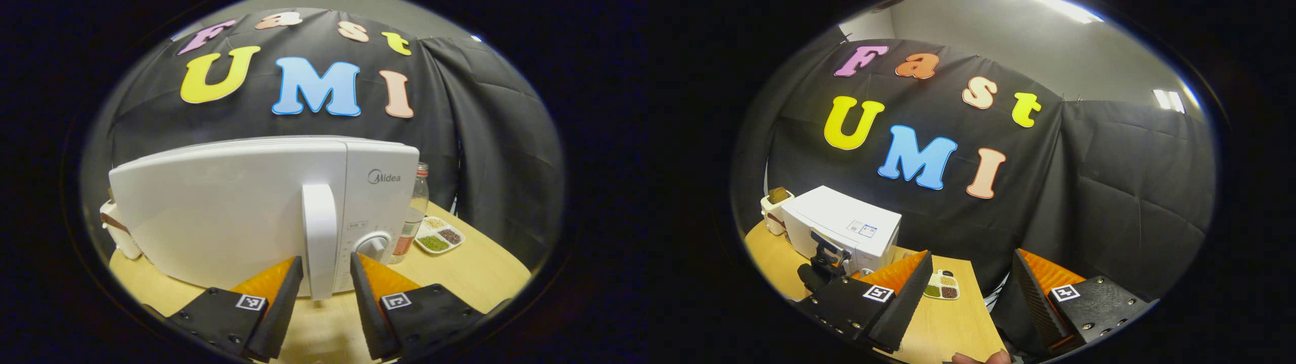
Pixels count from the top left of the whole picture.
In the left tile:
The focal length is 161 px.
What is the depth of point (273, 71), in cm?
47.9
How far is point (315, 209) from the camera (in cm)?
10.6
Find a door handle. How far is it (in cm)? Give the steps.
Pixel: (319, 238)
Edges: (305, 242), (337, 240)
Size in pixels = sqrt((337 - 305)^2 + (242 - 240)^2) = 32 px
Actual size ≈ 2.2 cm
Depth = focal length * actual size / size in pixels = 161 * 2.2 / 32 = 11.1 cm
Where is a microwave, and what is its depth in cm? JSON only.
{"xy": [227, 212], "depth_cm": 12.0}
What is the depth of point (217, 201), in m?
0.114
